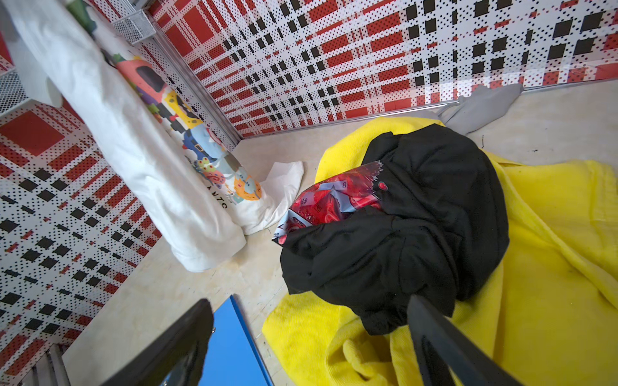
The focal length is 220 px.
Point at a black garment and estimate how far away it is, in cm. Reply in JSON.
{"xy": [428, 248], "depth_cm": 18.2}
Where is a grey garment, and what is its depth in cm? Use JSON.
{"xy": [479, 109], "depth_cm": 38.0}
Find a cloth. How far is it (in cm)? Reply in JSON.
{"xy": [256, 208], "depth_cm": 44.6}
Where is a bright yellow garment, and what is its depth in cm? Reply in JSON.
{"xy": [539, 318], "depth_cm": 16.1}
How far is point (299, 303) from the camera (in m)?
0.293
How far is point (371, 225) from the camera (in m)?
0.211
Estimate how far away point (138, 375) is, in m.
0.061
